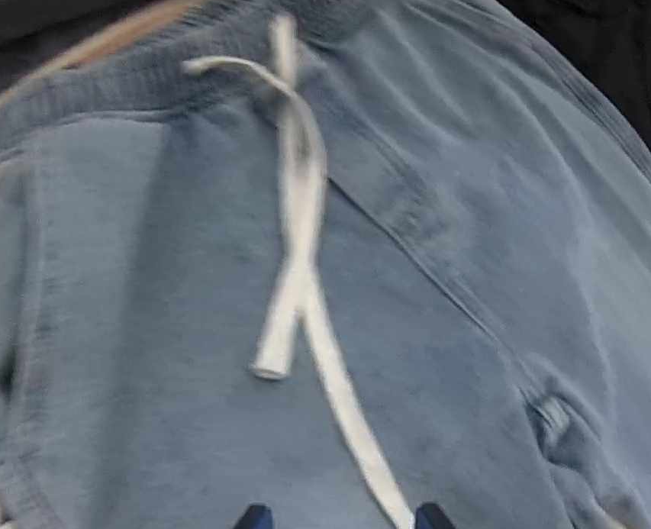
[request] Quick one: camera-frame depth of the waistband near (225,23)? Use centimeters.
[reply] 29.0 centimeters
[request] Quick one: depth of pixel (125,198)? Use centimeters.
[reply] 24.3 centimeters
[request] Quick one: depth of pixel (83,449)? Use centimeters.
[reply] 20.2 centimeters
